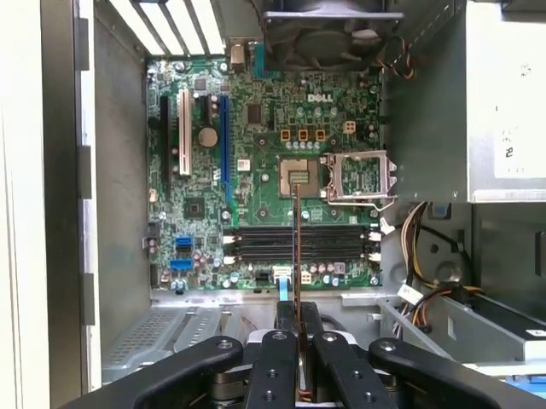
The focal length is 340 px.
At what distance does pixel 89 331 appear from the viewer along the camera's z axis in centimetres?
20.5

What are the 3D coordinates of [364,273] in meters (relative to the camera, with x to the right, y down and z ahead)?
(0.097, 0.069, 0.360)

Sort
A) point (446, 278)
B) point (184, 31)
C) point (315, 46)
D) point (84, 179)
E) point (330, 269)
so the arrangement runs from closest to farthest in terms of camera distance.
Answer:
point (84, 179) → point (315, 46) → point (184, 31) → point (330, 269) → point (446, 278)

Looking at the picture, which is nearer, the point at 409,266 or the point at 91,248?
the point at 91,248

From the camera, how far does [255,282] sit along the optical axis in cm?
35.7

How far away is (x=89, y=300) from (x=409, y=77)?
0.304 m

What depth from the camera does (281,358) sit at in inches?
3.86

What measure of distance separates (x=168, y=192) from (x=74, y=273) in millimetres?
155

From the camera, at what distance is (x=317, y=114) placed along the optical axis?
347 millimetres

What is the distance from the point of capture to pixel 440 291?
322 mm

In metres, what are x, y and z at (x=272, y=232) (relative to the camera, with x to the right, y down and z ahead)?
(-0.001, 0.025, 0.350)

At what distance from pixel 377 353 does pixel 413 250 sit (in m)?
0.285

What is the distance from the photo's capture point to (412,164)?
0.976 ft

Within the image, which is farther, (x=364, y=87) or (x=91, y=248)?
(x=364, y=87)

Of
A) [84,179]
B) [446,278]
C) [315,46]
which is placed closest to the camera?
[84,179]

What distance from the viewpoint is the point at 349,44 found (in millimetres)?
255

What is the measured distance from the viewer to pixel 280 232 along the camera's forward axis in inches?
13.79

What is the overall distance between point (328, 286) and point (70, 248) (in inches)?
9.75

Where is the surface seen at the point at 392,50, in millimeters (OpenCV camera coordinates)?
(107, -143, 302)

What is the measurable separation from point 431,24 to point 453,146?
0.100 meters

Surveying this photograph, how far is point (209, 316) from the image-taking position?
334 mm

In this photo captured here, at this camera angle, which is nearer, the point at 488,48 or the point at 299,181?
the point at 488,48

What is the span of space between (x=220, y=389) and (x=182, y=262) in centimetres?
26.4
